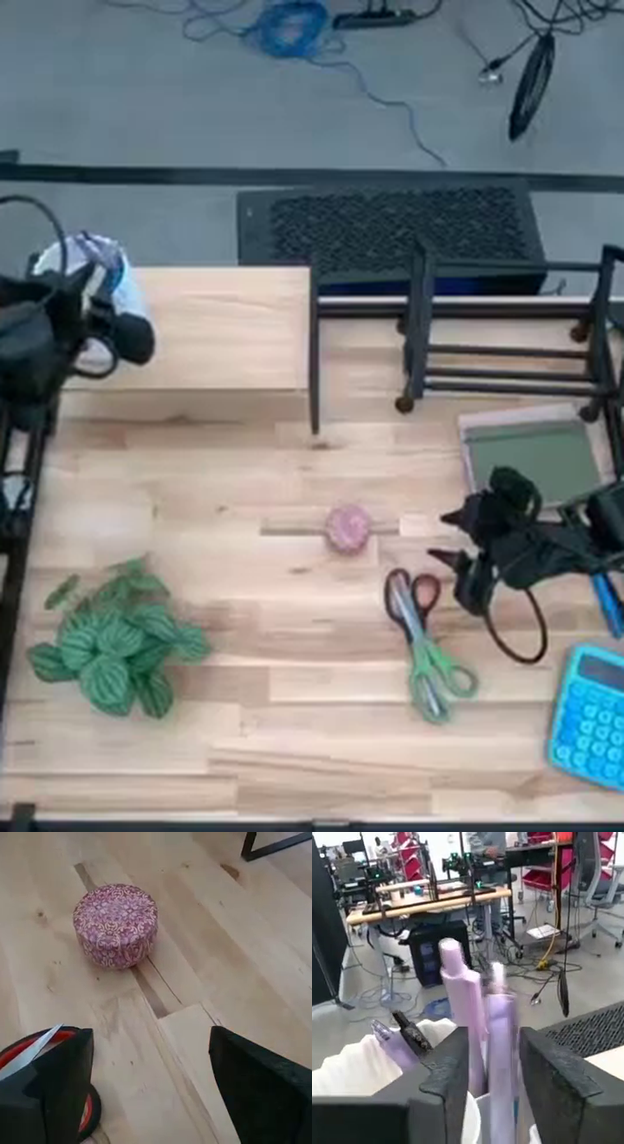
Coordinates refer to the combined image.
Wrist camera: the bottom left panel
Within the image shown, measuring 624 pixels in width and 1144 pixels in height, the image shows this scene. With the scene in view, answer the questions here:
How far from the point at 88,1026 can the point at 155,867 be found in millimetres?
182

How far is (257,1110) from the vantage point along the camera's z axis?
0.08 metres

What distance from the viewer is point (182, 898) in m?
0.27

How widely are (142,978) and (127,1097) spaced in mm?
88

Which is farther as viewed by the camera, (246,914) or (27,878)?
(27,878)

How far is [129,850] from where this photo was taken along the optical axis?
30.1cm

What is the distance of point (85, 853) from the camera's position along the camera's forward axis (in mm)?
299

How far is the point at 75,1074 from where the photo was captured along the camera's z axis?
0.08 m

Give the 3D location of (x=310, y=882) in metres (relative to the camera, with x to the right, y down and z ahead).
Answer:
(0.142, -0.098, 0.276)

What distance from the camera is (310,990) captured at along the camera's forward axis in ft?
0.71

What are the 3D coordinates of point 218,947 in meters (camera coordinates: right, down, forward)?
(0.050, -0.034, 0.236)

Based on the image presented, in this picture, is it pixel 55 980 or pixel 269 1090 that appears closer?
pixel 269 1090

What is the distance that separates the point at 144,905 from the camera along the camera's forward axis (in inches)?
8.01

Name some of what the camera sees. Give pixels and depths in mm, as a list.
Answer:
- pink tin (115, 925): 193 mm

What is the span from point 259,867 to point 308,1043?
0.593 feet

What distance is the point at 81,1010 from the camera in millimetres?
204
